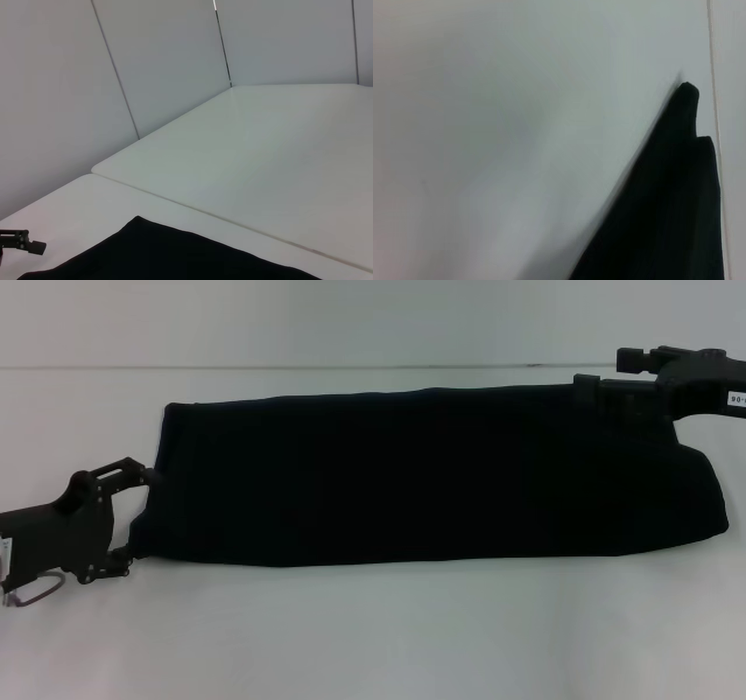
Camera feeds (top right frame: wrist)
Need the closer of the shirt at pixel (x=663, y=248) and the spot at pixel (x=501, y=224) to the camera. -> the spot at pixel (x=501, y=224)
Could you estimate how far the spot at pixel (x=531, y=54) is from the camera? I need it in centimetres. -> 16.9 cm
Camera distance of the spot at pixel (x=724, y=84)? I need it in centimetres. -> 38.4 cm
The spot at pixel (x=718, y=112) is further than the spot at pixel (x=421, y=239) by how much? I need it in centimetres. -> 24.7 cm
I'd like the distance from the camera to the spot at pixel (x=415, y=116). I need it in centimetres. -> 12.7 cm
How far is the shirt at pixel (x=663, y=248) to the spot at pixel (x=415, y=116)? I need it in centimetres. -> 15.1 cm
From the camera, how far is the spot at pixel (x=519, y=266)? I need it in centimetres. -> 17.5 cm
